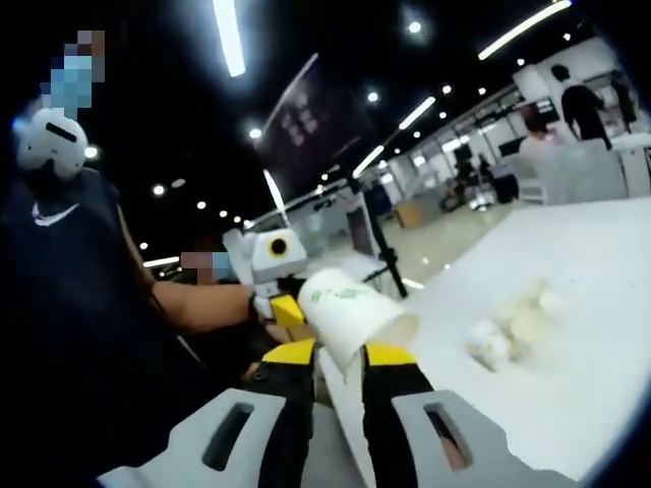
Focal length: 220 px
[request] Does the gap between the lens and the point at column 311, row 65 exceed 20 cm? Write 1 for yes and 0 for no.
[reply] 1
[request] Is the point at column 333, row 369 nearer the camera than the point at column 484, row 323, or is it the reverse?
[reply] The point at column 484, row 323
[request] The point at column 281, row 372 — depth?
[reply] 7.8 cm
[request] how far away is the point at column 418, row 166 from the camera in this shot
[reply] 523.9 cm
